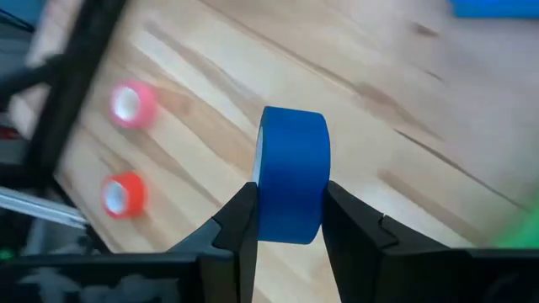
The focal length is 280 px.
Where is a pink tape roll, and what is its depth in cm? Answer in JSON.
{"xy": [133, 101], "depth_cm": 35.5}
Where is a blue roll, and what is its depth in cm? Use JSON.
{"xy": [292, 158], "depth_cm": 9.8}
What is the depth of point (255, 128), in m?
0.305
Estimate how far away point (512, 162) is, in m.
0.211
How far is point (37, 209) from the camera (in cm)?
40.8
